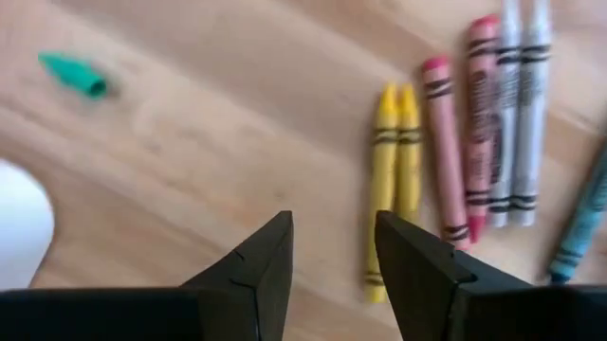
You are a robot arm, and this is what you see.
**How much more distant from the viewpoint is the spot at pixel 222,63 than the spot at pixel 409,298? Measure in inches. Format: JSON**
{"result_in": 1.8}

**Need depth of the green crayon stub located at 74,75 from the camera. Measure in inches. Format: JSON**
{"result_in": 4.6}

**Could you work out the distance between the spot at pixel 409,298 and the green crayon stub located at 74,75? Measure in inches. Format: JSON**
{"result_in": 5.6}

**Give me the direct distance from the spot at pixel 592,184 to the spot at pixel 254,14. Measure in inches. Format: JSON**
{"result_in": 6.3}

